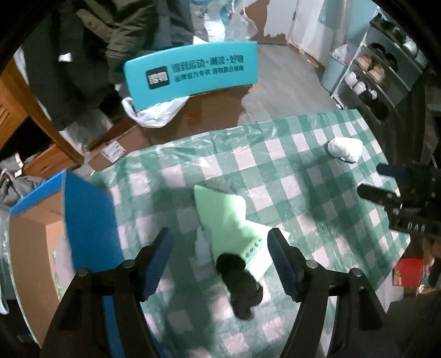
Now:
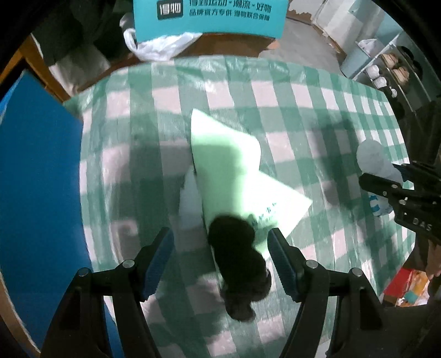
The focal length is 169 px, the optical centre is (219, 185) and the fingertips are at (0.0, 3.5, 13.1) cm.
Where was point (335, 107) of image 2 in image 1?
[306, 148]
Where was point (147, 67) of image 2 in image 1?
[154, 149]
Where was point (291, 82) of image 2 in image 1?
[264, 140]
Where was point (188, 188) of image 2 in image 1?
[200, 240]
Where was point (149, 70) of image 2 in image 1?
[155, 152]
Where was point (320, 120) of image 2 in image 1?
[293, 165]
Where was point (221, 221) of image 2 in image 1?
[223, 256]
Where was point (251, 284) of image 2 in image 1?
[247, 289]
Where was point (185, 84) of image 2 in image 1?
[184, 162]
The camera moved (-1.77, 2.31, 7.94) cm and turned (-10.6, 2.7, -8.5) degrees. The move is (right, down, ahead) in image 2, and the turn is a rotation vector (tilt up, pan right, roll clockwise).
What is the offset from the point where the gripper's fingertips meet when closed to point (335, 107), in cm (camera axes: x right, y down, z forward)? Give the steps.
Same point in image 1: (306, 148)
Lens distortion: too large to triangulate
Depth by eye ≈ 19.8 cm
Right of the camera ≈ 18.2 cm
Down from the camera ≈ -12.2 cm
Offset = (right, down, depth) - fingertips = (18.2, -12.2, 19.8) - (0.0, 3.5, 13.1) = (18.2, -15.7, 6.7) cm
Between the fingers? no
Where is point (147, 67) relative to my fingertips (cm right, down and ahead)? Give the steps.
Same point in image 1: (154, 149)
Lens distortion: too large to triangulate
Depth by eye ≈ 15.0 cm
Right of the camera ≈ -8.5 cm
Down from the camera ≈ -14.0 cm
Offset = (right, down, depth) - fingertips = (-8.5, -14.0, 15.0) - (0.0, 3.5, 13.1) = (-8.5, -17.5, 1.9) cm
Between the fingers? no
